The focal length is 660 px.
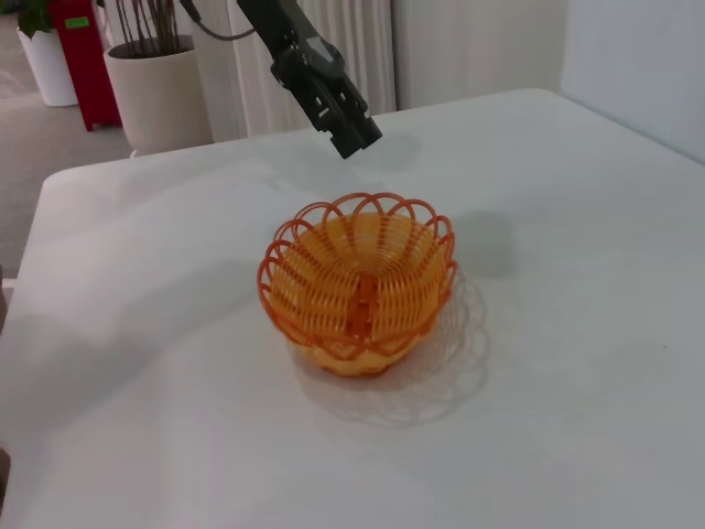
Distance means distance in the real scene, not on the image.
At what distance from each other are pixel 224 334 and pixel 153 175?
0.306 m

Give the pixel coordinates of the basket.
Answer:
(358, 281)

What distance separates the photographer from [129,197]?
640 mm

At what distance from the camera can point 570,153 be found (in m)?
0.644

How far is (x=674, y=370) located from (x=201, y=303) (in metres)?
0.304

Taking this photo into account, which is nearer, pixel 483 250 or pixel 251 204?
pixel 483 250

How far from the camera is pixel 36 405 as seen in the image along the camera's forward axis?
39.2cm

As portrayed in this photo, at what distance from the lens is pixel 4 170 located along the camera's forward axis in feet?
7.749

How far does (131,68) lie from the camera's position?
6.306 feet

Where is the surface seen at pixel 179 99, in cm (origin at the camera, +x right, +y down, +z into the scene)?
(-52.9, -48.7, 196.9)

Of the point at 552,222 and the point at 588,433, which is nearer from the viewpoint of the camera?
the point at 588,433

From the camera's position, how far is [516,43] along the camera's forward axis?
1.151 metres

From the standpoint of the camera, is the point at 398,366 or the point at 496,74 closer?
the point at 398,366

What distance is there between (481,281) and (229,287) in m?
0.182

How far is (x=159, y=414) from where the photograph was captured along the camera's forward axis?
1.234 feet

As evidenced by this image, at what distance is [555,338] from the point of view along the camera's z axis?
15.91 inches

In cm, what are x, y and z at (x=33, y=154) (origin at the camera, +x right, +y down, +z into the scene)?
(-119.9, -40.8, 248.0)

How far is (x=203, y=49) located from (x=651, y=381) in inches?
60.04
